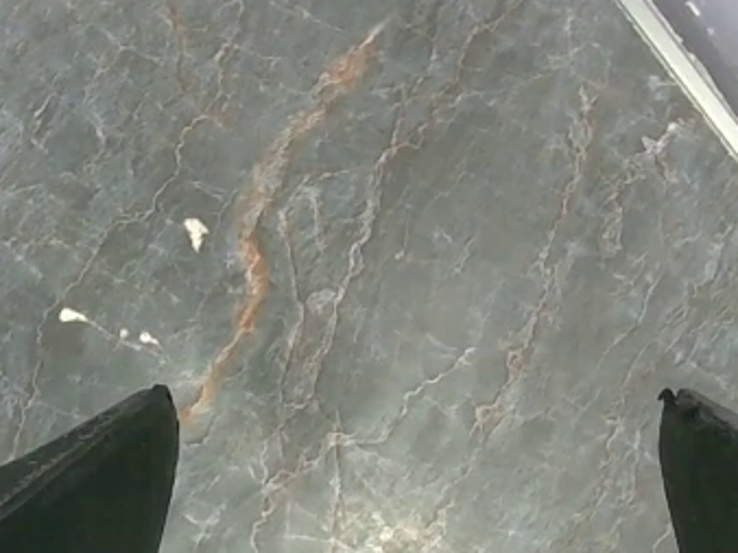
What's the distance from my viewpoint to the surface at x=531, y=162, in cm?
It's 31.8 centimetres away.

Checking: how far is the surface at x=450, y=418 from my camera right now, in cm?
Somewhere near 29.9 centimetres.

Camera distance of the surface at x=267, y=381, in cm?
Estimated at 28.7 centimetres.

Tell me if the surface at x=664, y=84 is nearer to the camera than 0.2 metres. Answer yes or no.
no

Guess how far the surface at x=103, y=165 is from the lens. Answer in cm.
Around 28.4 centimetres.

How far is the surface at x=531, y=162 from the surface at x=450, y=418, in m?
0.100 metres

